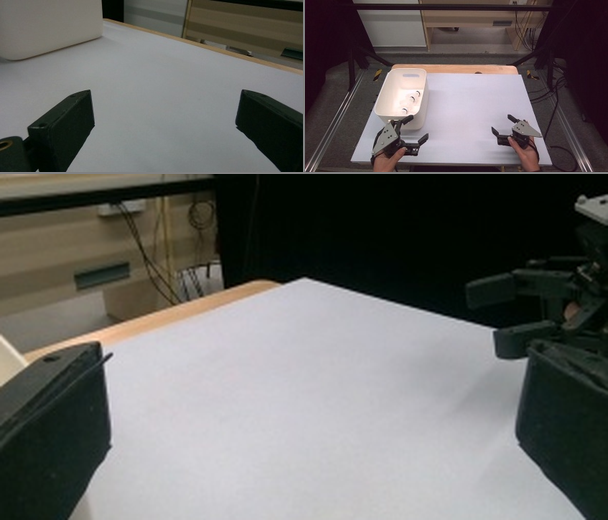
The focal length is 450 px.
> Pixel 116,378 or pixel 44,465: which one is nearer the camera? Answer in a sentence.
In the depth comparison of pixel 116,378 and pixel 44,465, the closer one is pixel 44,465.
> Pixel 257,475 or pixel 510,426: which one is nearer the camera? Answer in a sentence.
In the depth comparison of pixel 257,475 and pixel 510,426, the closer one is pixel 257,475.
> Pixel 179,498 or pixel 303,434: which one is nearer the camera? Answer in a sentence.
In the depth comparison of pixel 179,498 and pixel 303,434, the closer one is pixel 179,498.
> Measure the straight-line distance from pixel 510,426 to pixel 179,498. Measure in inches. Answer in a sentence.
The actual distance between pixel 510,426 and pixel 179,498 is close to 11.0 inches.
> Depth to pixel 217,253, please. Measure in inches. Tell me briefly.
The image puts pixel 217,253 at a depth of 74.5 inches.
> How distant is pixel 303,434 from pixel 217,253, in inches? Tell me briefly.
Pixel 217,253 and pixel 303,434 are 64.2 inches apart.
